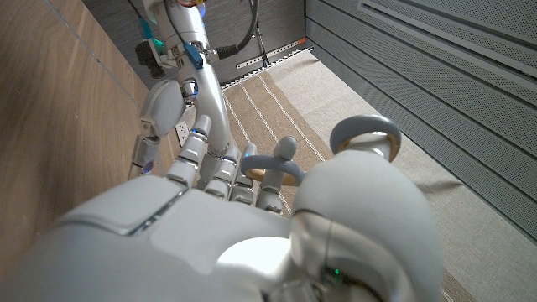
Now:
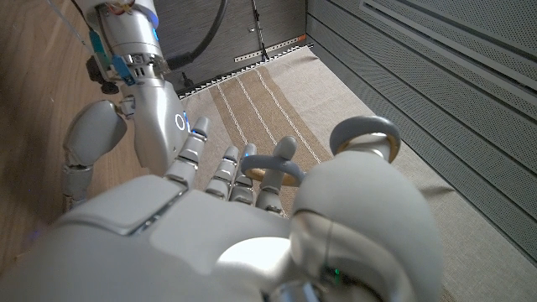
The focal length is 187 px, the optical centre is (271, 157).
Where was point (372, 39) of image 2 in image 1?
[371, 38]
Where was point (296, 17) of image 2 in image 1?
[295, 21]
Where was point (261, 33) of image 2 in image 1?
[261, 39]
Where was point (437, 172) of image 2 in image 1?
[444, 167]
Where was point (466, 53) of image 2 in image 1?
[468, 46]
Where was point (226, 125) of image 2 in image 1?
[231, 131]
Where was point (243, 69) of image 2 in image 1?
[246, 75]
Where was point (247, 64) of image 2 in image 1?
[249, 70]
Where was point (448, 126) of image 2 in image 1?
[453, 120]
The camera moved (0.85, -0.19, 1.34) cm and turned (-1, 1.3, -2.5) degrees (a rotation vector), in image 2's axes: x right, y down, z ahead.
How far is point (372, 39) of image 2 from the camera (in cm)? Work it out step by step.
Match in image 1: (371, 38)
Lens distortion: small, but non-square pixels can throw off triangulation
Depth by eye ≈ 146.0 cm
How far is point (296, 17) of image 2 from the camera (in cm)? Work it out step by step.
Match in image 1: (295, 21)
Lens distortion: small, but non-square pixels can throw off triangulation
Depth by eye ≈ 200.6 cm
